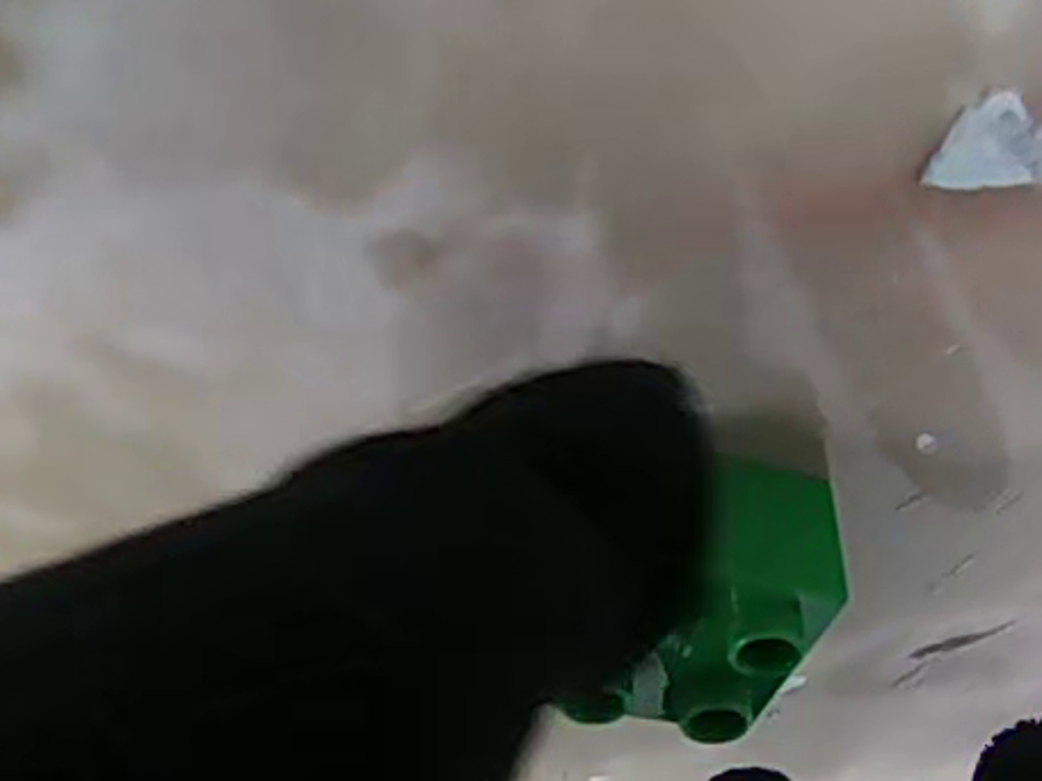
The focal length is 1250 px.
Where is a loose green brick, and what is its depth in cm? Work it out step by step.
Location: (734, 606)
Edges: (663, 720), (816, 476)
Size in the image = √((816 - 663)² + (720 - 476)²) = 288 px
Real size ≈ 3.7 cm
Distance = focal length × real size / size in the image = 1250 × 3.7 / 288 = 16.1 cm
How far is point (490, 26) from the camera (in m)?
0.114
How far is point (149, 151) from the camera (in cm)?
12.1
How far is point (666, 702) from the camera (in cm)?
16.2
